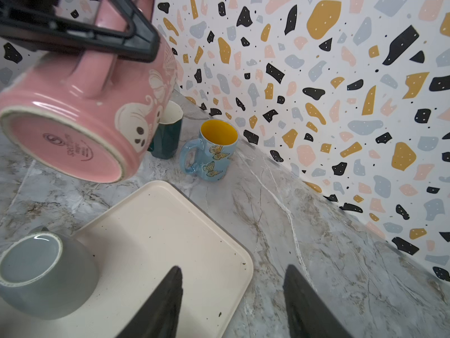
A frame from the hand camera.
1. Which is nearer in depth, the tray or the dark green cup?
the tray
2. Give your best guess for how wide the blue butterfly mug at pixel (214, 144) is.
9 cm
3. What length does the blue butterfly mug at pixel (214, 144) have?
13 cm
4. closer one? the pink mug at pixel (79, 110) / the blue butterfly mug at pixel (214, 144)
the pink mug
